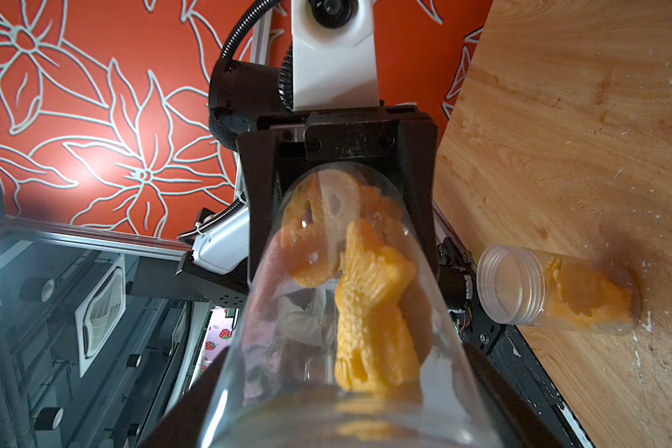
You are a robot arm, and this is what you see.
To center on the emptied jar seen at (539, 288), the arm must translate right.
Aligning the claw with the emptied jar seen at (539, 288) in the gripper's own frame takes 15 cm to the right and 11 cm down.
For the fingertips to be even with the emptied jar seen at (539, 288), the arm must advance 14 cm.
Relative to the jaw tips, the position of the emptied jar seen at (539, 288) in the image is higher.
